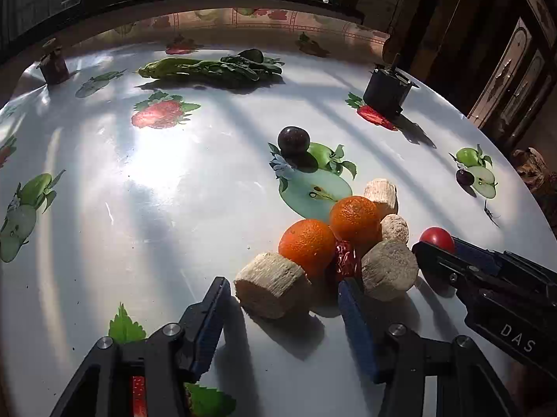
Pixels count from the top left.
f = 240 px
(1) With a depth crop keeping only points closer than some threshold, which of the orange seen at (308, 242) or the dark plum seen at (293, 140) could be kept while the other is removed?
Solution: The orange.
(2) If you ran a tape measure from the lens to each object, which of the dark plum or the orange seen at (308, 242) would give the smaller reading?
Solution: The orange.
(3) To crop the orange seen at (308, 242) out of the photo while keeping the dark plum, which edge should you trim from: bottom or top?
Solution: Bottom.
